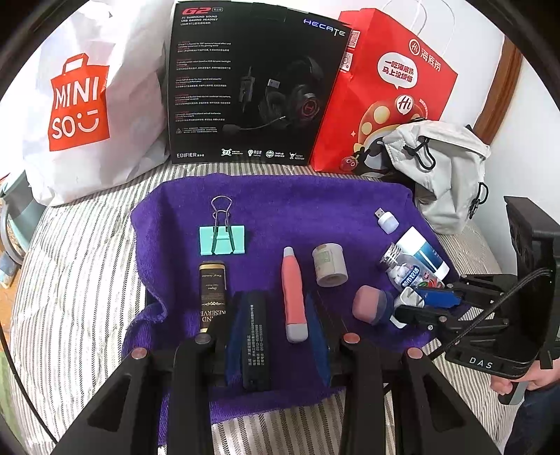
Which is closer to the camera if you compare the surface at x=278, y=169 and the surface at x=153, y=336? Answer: surface at x=153, y=336
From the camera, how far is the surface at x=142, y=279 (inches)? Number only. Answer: 5
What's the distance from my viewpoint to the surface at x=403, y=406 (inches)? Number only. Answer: 2
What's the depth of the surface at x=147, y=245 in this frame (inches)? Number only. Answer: 6
